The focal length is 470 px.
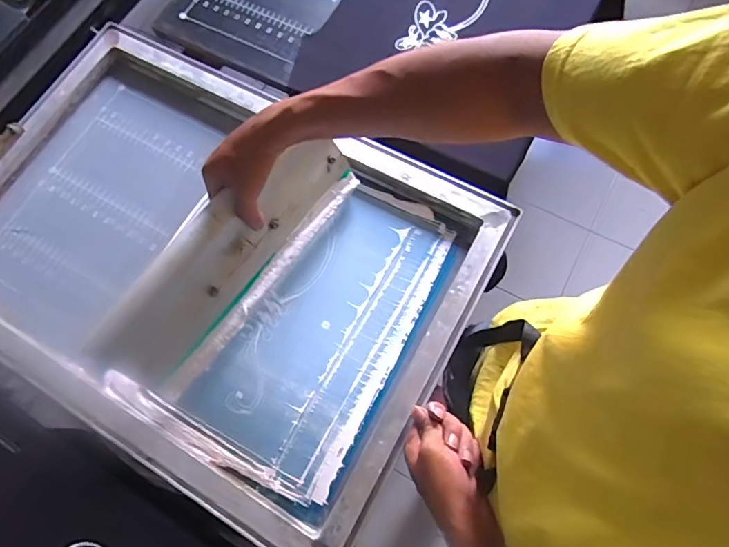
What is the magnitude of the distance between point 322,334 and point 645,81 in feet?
1.304

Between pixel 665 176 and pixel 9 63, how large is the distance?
0.843 meters

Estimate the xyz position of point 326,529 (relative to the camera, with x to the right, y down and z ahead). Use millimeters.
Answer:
(-40, 256, 472)

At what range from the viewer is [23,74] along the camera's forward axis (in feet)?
2.182

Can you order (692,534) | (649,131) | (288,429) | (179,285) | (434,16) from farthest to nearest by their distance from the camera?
(434,16), (288,429), (179,285), (649,131), (692,534)

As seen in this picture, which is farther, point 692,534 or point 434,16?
point 434,16

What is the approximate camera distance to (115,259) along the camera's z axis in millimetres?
580

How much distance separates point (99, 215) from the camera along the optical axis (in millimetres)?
600

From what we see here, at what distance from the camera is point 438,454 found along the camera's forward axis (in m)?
0.454

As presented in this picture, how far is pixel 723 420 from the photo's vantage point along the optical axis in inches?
8.57

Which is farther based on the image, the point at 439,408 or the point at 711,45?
the point at 439,408

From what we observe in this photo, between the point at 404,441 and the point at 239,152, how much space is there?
1.118 ft

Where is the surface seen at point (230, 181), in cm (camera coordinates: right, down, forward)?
(-13.8, -9.4, 46.6)

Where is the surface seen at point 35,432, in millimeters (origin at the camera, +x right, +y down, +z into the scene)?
(-381, 184, 516)

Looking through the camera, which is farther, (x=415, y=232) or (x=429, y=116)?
(x=415, y=232)

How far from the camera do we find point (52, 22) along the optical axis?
2.264 feet

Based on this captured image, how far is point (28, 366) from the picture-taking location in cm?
51.5

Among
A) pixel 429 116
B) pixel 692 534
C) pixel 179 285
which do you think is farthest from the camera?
pixel 179 285

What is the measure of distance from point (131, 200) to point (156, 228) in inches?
2.21

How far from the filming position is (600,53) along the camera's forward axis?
30.4cm

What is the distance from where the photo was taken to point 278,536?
0.469m

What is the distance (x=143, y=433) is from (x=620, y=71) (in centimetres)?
53.7

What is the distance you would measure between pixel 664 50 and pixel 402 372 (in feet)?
1.222
